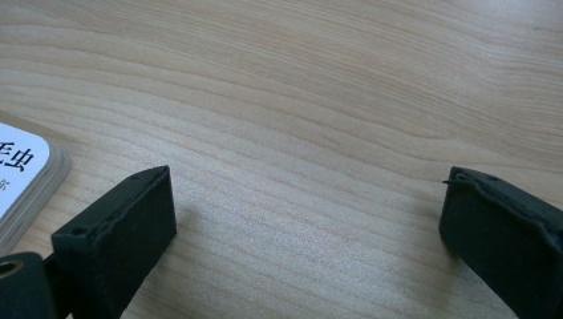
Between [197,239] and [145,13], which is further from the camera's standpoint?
[145,13]

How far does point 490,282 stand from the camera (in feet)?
0.219

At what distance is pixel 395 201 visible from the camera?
0.102 m

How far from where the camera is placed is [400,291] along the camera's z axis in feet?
0.292

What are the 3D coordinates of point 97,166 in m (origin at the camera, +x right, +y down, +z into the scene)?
(-0.070, 0.003, 0.109)

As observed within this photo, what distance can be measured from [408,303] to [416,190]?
0.038 m

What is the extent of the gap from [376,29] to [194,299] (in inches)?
5.50

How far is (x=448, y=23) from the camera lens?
0.143 meters

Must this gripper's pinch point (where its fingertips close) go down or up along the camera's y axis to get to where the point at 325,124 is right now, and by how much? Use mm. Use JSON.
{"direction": "up", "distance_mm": 21}

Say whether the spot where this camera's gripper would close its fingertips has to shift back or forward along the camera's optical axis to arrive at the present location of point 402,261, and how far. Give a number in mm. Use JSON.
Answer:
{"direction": "back", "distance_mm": 19}

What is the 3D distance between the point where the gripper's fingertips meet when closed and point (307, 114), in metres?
0.026

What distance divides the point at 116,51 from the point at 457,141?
0.156 meters

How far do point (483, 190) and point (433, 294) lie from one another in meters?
0.040

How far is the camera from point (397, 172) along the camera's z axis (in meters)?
0.107

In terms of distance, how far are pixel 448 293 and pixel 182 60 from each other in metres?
0.138

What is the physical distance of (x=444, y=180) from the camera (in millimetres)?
105

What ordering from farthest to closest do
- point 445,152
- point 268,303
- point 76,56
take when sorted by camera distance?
1. point 76,56
2. point 445,152
3. point 268,303

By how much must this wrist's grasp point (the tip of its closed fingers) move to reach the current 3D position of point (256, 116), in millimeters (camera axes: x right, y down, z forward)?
(-19, -24, 6)

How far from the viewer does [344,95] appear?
12.3 cm

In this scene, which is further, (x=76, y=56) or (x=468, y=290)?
(x=76, y=56)

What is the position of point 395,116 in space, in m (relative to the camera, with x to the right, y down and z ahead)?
(0.047, -0.018, 0.118)

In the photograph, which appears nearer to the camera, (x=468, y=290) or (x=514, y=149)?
(x=468, y=290)

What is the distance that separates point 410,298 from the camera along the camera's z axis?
0.289 feet

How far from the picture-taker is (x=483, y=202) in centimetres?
6.7

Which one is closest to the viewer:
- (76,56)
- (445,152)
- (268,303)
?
(268,303)

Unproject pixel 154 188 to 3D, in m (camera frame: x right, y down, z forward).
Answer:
(-0.032, 0.007, 0.073)

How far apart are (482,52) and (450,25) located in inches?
0.81
